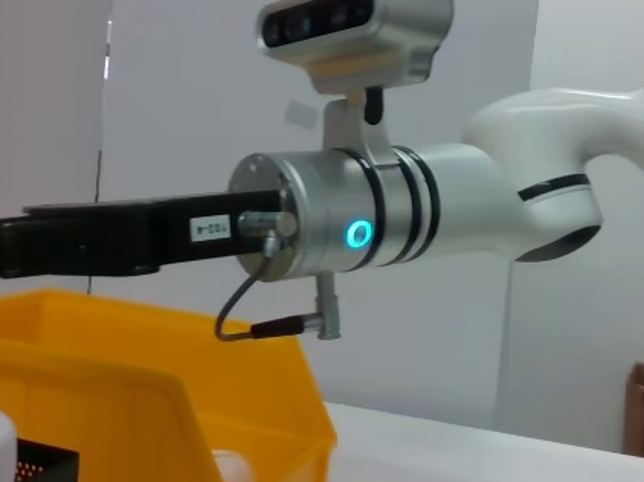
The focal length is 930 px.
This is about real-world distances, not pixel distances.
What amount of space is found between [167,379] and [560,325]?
2.394 meters

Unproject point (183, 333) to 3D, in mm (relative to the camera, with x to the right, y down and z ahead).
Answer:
(-86, 57, 576)

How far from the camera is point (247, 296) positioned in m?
0.885

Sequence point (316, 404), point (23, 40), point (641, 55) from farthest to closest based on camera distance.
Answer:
point (641, 55) > point (23, 40) > point (316, 404)

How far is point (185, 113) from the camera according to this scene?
877 mm

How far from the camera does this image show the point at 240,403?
56.7 centimetres

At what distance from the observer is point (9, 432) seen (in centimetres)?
17.0

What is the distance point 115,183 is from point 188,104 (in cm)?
10.7

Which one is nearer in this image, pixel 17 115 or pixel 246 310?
pixel 17 115

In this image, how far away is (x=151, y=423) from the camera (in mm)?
445

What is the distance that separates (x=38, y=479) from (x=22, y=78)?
498 mm

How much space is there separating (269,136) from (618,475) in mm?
415

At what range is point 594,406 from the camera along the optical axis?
8.830 ft

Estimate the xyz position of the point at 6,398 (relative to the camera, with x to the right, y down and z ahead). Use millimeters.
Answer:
(-160, 80, 475)

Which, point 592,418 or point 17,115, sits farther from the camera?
point 592,418

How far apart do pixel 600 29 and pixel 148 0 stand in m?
1.928

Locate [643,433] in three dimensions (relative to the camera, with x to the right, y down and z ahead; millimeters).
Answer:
(860, 517, 2543)

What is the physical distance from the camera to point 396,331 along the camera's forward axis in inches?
33.82

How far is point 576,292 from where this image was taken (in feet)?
8.793

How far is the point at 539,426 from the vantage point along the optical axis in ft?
8.965

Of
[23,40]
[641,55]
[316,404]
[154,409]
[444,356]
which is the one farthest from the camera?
[641,55]

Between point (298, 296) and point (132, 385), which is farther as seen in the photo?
point (298, 296)

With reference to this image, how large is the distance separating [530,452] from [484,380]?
0.319 ft
